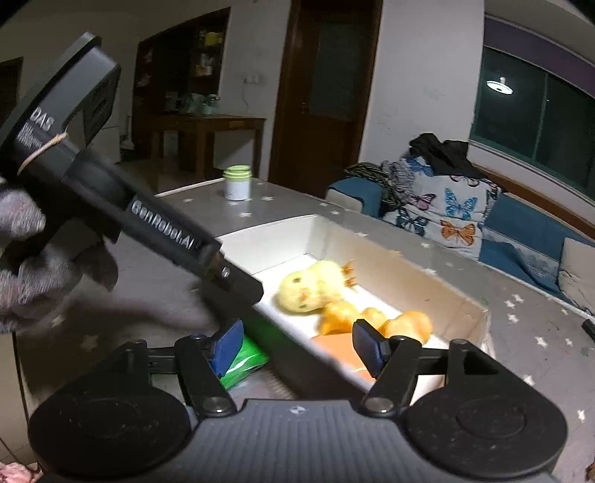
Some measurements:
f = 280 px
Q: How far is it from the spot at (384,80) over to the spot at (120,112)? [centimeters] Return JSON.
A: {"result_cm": 396.3}
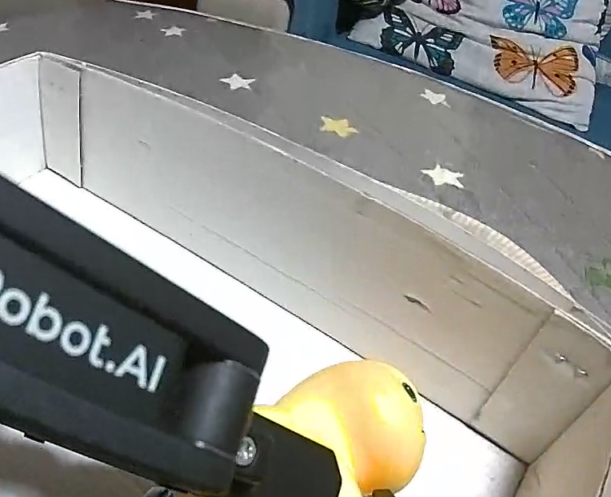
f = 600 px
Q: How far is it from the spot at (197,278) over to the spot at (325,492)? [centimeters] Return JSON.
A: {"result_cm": 14.8}
